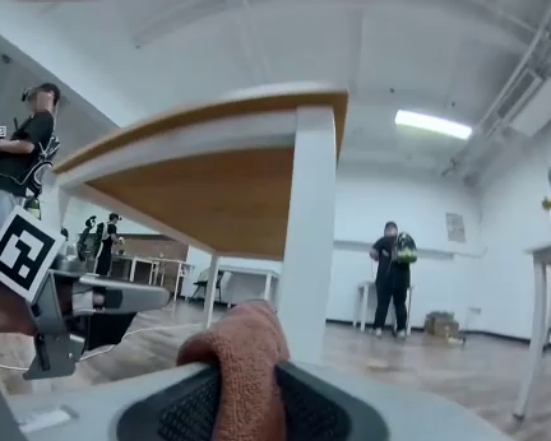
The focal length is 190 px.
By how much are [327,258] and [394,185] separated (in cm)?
414.6

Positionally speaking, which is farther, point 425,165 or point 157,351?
point 425,165

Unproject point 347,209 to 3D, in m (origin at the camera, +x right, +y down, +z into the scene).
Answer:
(1.341, -0.228, 3.577)

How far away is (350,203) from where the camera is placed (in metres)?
3.604

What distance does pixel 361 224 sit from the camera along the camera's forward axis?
3.444 m

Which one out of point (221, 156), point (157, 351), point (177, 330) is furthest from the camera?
point (177, 330)

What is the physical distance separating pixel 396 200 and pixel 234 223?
3664 millimetres

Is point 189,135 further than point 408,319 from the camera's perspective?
No

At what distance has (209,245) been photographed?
4.211ft

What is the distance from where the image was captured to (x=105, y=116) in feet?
5.769

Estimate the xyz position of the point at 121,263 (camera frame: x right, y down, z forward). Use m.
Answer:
(-4.110, 0.971, 4.152)

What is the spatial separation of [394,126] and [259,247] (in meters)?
3.397

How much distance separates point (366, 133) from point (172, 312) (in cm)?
422.0

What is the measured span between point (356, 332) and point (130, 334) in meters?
2.748

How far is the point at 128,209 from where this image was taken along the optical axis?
678mm

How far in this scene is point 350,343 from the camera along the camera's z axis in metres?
1.722

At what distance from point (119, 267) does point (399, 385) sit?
237.14 inches

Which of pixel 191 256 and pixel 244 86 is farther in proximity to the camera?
pixel 191 256

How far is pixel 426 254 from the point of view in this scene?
10.192 ft

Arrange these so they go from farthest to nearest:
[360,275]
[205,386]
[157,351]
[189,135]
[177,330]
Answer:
[360,275] → [177,330] → [157,351] → [189,135] → [205,386]

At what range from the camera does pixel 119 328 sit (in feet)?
0.555

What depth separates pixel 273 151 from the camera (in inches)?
14.07

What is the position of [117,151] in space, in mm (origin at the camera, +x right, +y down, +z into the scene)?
(-325, -165, 336)
